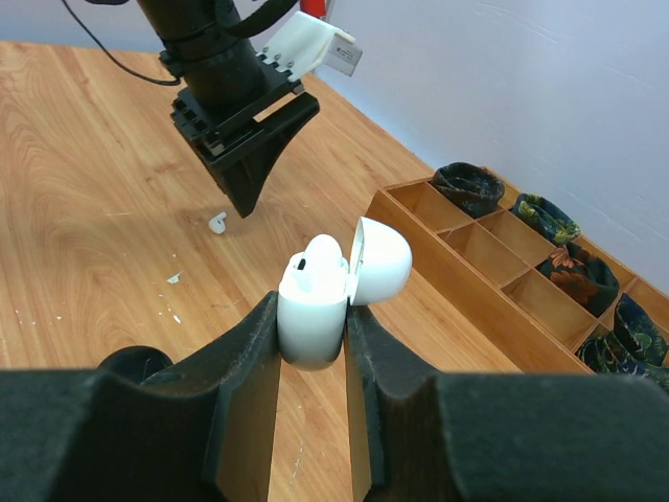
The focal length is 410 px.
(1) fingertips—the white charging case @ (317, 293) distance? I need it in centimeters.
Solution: 3 centimeters
